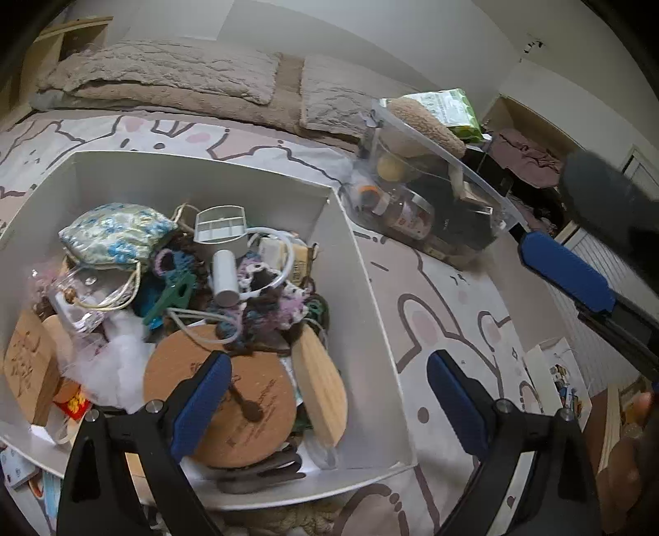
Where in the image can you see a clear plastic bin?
(428, 198)

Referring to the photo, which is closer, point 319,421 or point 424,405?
point 319,421

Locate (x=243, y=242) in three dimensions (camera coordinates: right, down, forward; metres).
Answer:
(-0.072, -0.035, 0.210)

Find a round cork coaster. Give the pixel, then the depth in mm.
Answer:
(231, 404), 126 mm

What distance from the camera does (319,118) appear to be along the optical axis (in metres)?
0.615

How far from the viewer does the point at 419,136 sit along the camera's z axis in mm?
302

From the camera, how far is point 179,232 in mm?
197

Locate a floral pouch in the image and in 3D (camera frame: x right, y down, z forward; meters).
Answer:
(115, 231), at (-0.160, -0.039, 0.140)

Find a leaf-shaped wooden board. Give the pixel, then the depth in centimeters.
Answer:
(321, 384), 17.1 centimeters

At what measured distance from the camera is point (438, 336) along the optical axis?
360 mm

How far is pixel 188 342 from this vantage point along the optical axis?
142 millimetres

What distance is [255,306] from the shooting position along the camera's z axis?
6.05 inches

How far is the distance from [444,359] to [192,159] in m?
0.256

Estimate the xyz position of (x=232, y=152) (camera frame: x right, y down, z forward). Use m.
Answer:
(-0.187, -0.258, 0.429)

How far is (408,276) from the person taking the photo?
0.425 m

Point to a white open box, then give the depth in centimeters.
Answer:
(363, 285), 19.0 centimeters

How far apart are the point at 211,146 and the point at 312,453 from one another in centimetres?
53.0

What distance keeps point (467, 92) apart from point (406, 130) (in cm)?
120.4

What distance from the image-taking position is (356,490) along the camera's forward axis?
17.8 centimetres

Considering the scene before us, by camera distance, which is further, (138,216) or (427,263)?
(427,263)

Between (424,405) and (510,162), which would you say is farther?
(510,162)

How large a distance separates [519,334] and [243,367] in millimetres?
636
